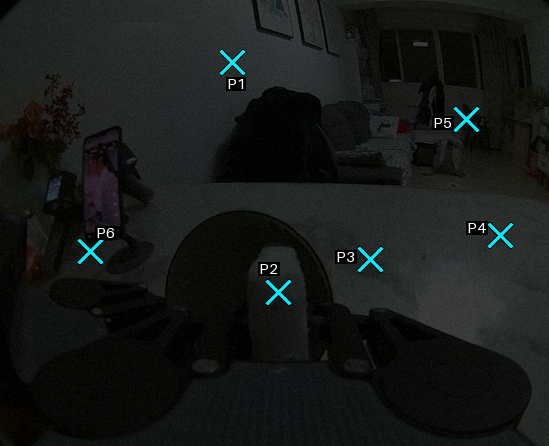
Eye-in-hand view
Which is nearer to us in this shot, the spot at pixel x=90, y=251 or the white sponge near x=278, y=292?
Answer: the white sponge near x=278, y=292
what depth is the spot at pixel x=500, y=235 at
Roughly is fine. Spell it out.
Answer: ten inches
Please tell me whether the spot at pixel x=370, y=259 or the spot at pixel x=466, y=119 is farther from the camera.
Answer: the spot at pixel x=466, y=119
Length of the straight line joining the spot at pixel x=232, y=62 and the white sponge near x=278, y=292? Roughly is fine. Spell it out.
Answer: fifty-eight inches
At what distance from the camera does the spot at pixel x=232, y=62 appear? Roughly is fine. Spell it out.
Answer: forty-six inches
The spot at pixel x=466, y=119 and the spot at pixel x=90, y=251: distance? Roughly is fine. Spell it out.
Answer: one hundred eighty-six inches
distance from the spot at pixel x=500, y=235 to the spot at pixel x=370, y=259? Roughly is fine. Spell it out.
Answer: eight inches
